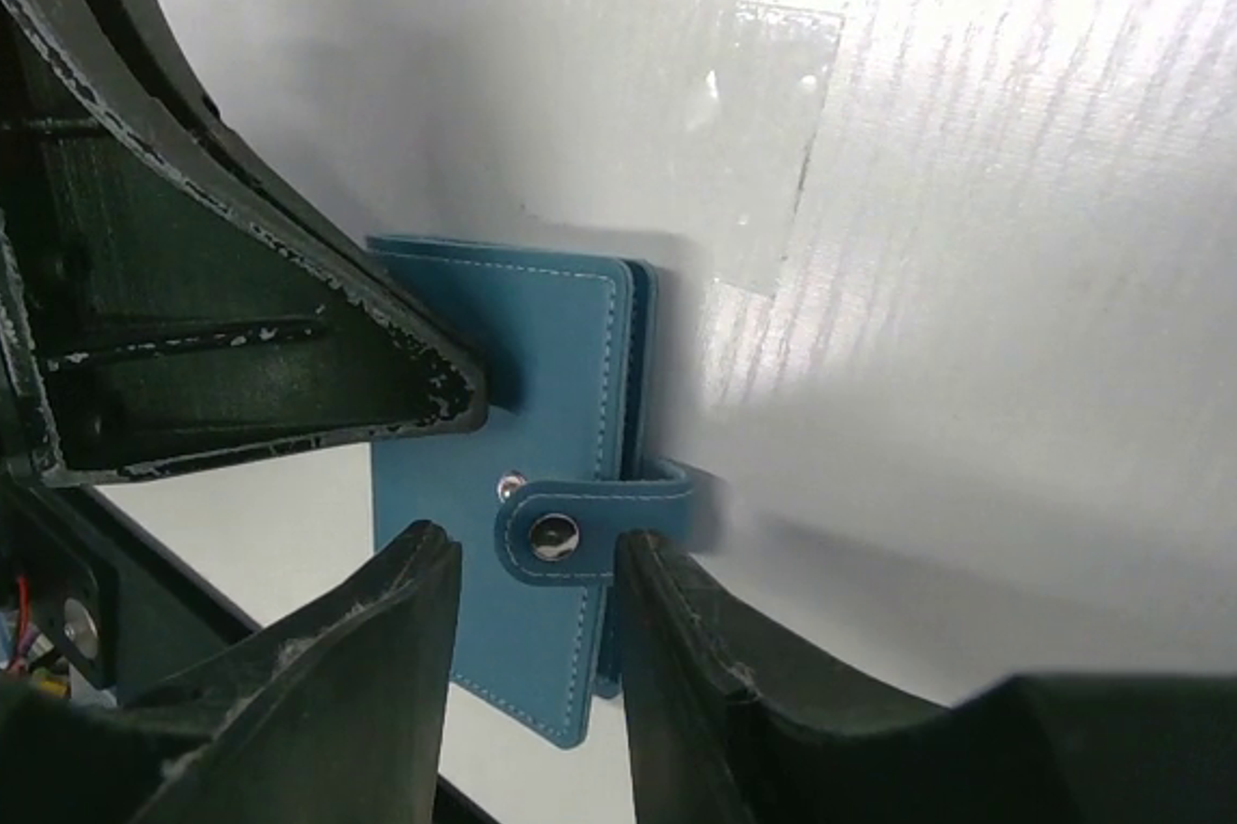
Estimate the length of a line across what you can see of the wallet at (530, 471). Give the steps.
Physical size ≈ 10.4 cm
Endpoints: (528, 252), (533, 730)
Size in pixels = √((533 − 528)² + (730 − 252)²) = 478 px
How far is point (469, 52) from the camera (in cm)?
18.8
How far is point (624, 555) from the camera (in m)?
0.13
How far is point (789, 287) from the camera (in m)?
0.16
